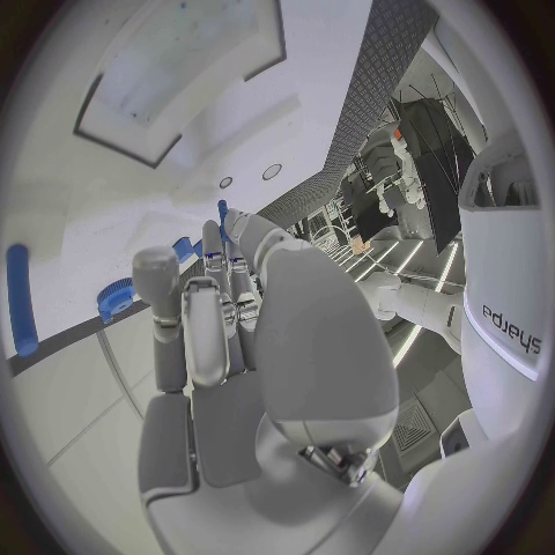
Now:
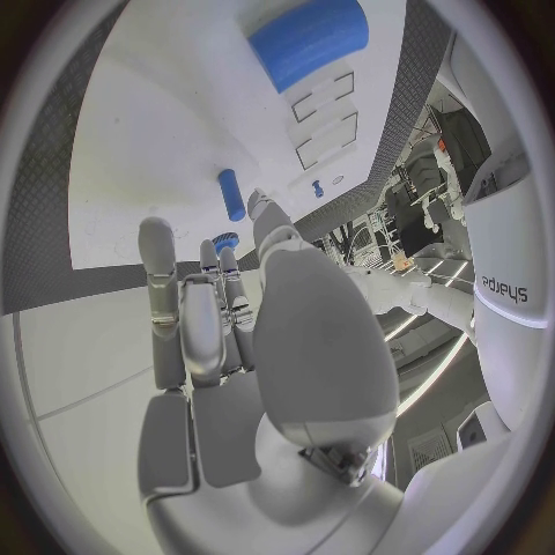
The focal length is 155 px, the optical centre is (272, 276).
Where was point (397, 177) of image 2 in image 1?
[352, 166]
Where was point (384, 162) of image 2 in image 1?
[348, 144]
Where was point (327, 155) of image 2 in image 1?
[237, 125]
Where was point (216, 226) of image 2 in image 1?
[90, 286]
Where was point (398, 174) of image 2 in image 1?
[353, 163]
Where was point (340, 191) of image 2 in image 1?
[284, 189]
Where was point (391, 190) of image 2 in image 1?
[347, 179]
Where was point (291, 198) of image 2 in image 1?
[195, 216]
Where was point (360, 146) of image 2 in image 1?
[311, 107]
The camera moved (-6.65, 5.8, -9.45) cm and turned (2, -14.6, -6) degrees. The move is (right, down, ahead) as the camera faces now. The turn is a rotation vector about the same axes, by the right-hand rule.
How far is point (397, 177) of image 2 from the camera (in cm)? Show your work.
Same point in image 1: (352, 166)
Lens distortion: too large to triangulate
Depth by eye ≈ 148.9 cm
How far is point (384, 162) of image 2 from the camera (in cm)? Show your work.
Same point in image 1: (348, 144)
Lens distortion: too large to triangulate
Depth by eye ≈ 24.5 cm
